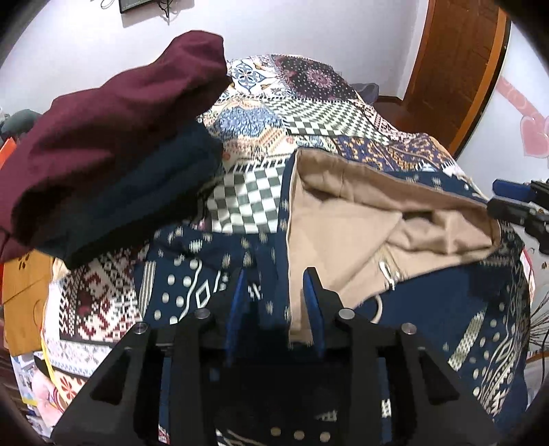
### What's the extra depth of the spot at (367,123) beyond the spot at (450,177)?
8.0 inches

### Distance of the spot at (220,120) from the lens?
13.0 inches

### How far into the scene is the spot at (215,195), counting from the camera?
9.7 inches

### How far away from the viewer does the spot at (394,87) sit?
61.4 inches

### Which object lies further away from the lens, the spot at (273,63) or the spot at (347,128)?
the spot at (273,63)

